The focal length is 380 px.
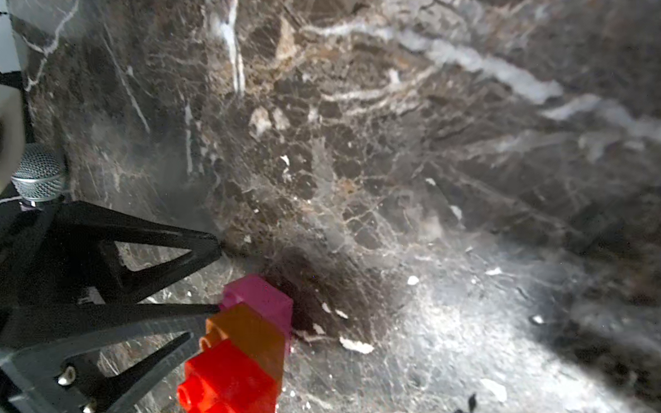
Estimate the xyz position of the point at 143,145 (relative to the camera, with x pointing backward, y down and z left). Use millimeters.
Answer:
(-271, -40, 134)

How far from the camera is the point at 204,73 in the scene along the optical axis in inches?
7.86

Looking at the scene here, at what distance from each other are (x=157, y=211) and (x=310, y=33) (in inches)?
7.43

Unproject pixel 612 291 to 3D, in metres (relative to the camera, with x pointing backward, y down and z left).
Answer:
(-0.093, 0.020, -0.071)

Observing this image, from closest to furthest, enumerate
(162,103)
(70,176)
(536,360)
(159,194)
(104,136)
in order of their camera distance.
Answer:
1. (536,360)
2. (162,103)
3. (159,194)
4. (104,136)
5. (70,176)

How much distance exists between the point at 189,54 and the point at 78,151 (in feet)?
0.806

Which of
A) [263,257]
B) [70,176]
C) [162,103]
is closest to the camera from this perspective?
[263,257]

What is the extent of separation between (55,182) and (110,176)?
133 mm

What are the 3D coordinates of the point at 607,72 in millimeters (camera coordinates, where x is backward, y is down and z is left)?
(-87, -28, -64)

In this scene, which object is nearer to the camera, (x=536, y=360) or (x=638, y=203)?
(x=638, y=203)

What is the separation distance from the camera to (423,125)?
120 millimetres

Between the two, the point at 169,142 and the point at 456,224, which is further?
the point at 169,142

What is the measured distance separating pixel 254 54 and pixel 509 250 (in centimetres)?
13.0

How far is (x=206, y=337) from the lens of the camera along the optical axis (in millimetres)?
168

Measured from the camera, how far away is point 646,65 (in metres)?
0.082

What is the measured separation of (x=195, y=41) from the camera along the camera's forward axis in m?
0.200

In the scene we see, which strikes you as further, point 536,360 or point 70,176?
point 70,176

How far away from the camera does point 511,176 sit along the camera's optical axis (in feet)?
0.344

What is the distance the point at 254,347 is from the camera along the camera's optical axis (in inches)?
6.30

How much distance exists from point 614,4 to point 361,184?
0.278 ft

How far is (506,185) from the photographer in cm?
10.6

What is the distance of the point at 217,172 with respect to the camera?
21.1 cm
